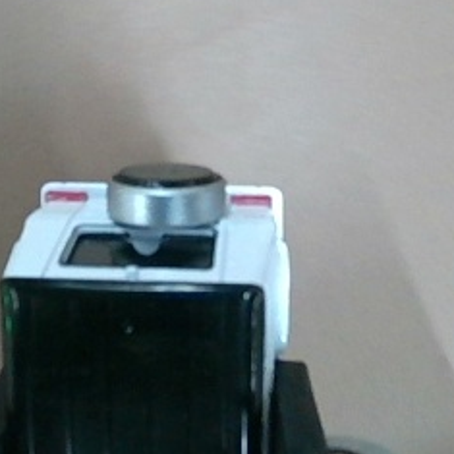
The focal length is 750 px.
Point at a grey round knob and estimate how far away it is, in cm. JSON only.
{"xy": [159, 198], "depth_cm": 13.5}
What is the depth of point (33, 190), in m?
0.260
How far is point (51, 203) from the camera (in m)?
0.151
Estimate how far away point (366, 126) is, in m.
0.270
